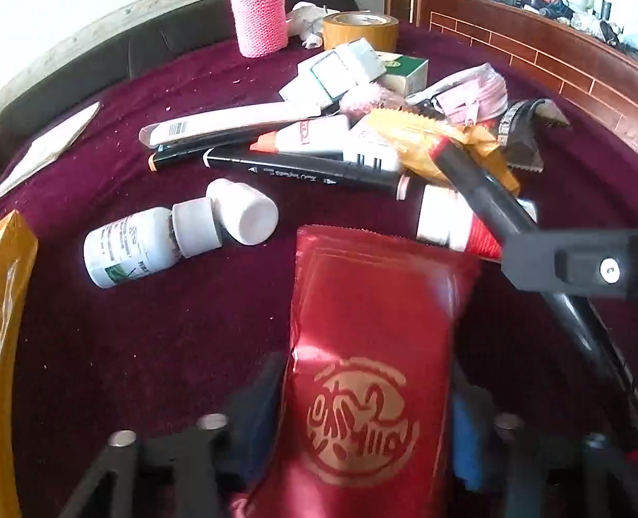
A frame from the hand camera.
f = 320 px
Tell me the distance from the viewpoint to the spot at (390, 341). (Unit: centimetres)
9.5 centimetres
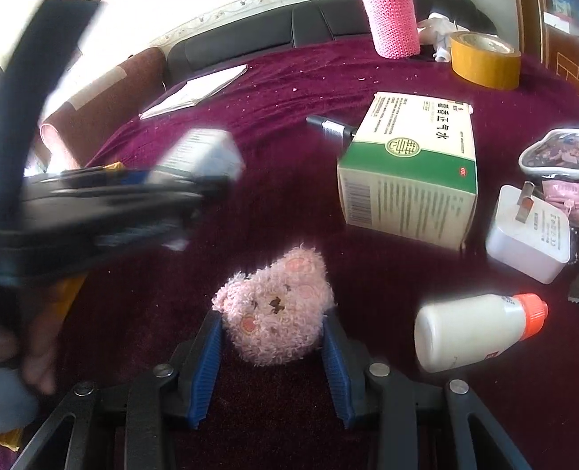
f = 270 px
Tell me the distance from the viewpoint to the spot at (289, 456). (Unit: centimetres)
8.8 centimetres
